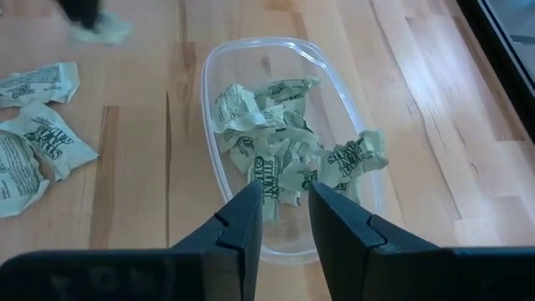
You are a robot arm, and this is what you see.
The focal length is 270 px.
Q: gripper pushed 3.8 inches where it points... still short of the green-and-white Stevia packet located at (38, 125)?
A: No.
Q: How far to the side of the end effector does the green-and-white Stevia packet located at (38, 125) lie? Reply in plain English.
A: Probably 6.1 inches left.
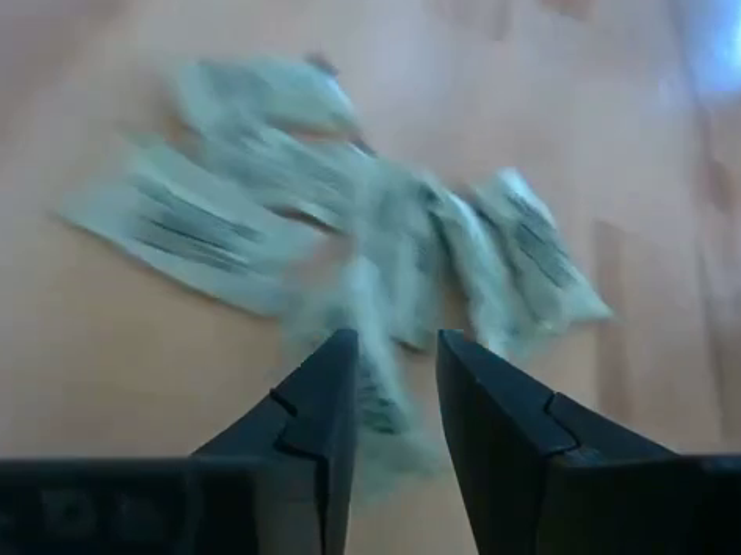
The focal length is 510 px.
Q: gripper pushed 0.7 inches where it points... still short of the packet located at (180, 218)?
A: Yes.
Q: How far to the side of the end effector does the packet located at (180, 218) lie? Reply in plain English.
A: Probably 2.2 inches left.
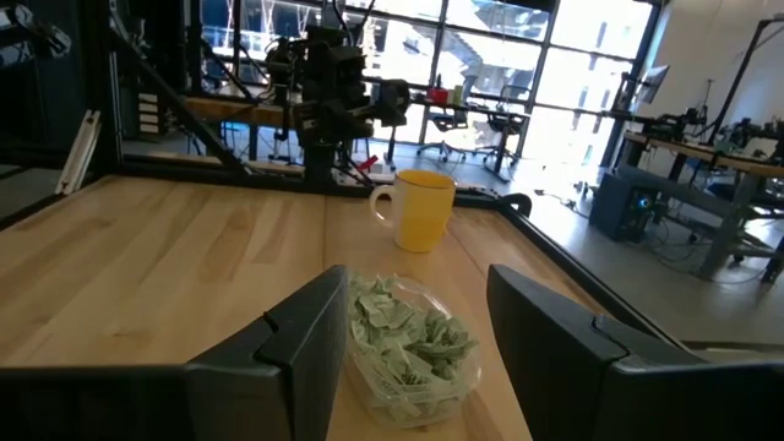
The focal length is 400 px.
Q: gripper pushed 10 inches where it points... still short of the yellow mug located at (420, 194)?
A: Yes.
